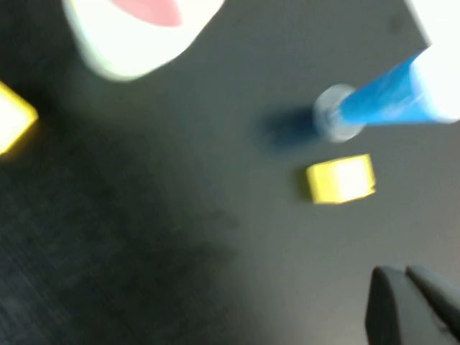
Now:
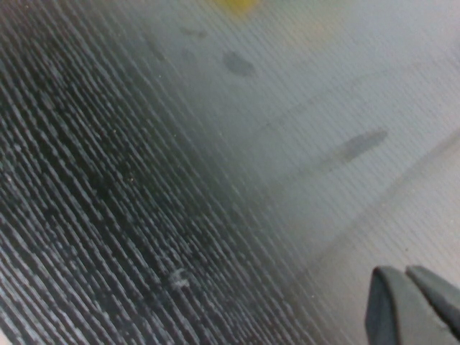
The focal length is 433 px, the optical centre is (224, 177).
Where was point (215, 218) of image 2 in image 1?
out of view
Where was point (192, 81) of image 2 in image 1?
out of view
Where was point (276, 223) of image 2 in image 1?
out of view
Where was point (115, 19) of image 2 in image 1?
out of view
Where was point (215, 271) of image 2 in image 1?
out of view
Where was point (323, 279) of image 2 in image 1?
out of view
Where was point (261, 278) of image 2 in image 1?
out of view
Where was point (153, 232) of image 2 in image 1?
out of view
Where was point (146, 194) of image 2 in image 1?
out of view
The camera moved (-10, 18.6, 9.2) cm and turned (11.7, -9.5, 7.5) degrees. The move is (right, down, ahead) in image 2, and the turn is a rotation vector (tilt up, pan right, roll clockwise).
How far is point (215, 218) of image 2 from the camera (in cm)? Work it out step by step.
In image 1: out of view, so can't triangulate
Depth ~ 19.3 cm
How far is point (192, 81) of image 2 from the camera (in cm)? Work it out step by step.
In image 1: out of view, so can't triangulate
Depth ~ 21.0 cm
